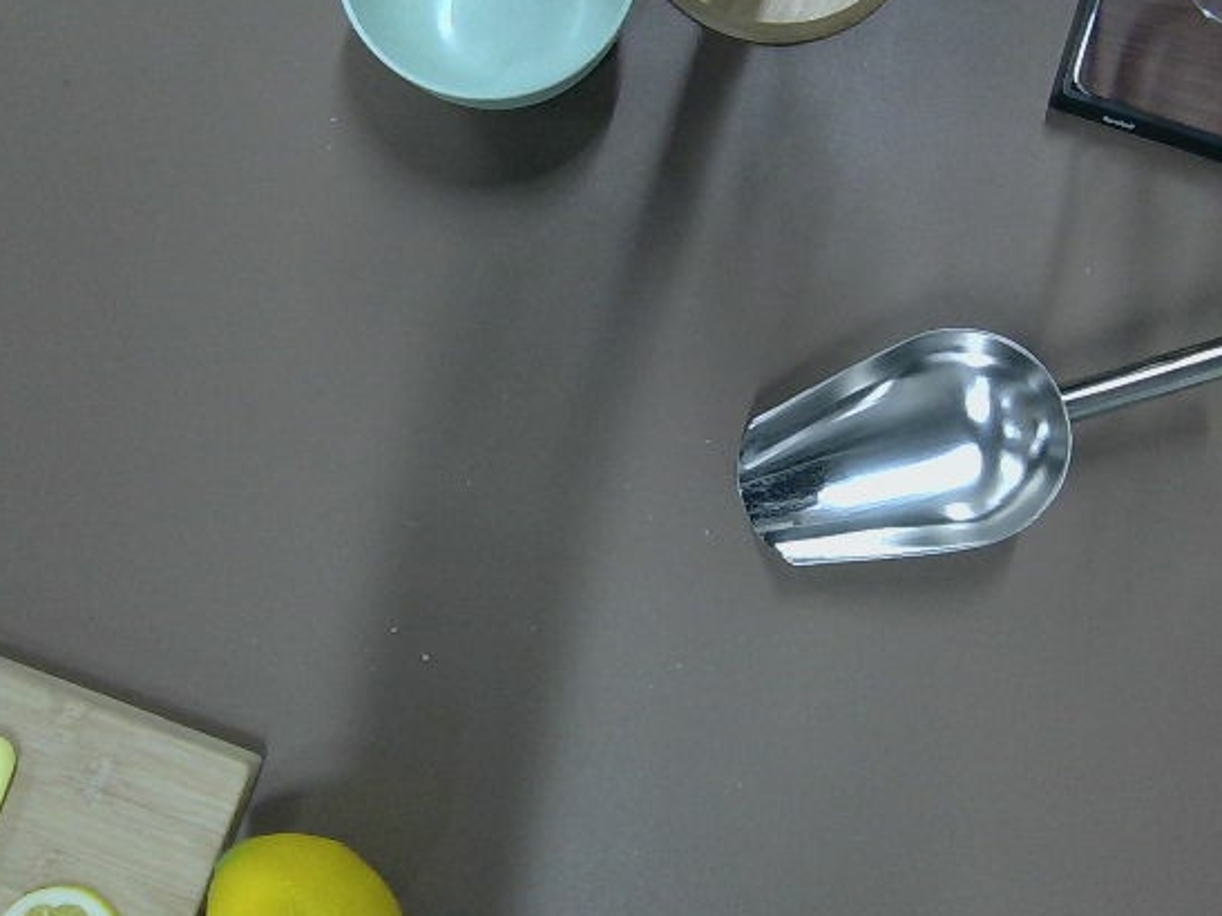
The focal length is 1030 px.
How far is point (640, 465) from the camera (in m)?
0.49
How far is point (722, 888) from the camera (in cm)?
47.4
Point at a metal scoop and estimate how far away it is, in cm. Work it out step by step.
Position in the image: (928, 447)
Opposite edges: (999, 335), (1017, 531)
Span in pixels = √((1017 − 999)² + (531 − 335)²) = 197 px
Physical span ≈ 8.7 cm
Depth = focal length × physical span ÷ span in pixels = 1030 × 8.7 ÷ 197 = 45.5 cm
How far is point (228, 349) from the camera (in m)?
0.49
